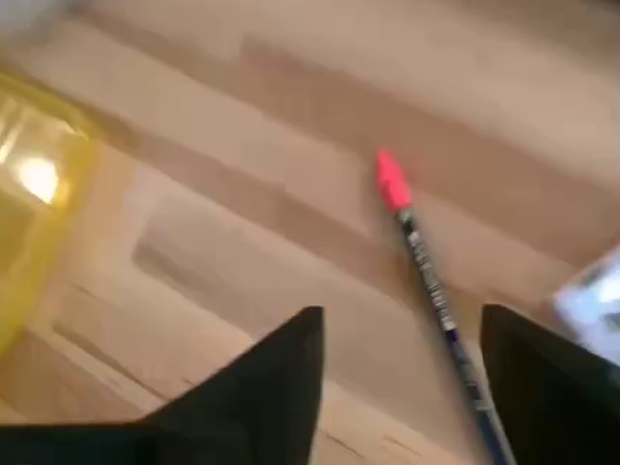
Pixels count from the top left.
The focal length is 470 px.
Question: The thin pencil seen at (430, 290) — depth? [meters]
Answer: Approximately 0.179 m.

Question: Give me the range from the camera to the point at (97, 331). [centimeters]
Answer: Approximately 22.1 cm.

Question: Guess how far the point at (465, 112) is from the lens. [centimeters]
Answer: Approximately 17.8 cm.

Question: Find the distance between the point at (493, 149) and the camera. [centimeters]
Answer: Approximately 17.5 cm.

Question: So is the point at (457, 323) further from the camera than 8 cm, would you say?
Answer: Yes.

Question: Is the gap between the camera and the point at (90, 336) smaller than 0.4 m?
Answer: Yes.

